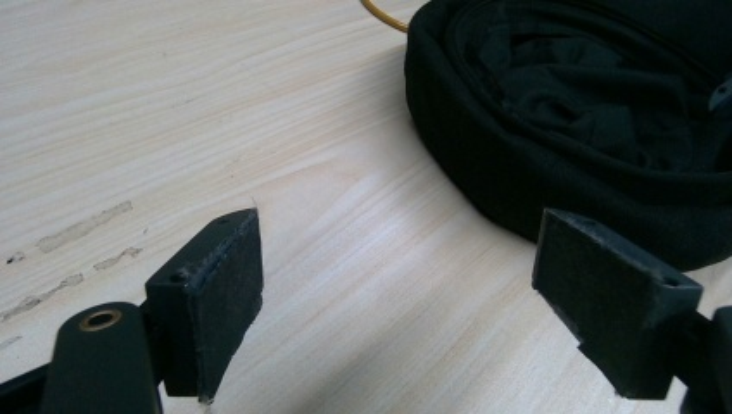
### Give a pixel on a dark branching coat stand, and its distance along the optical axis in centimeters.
not in frame

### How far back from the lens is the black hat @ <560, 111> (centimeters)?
20 cm

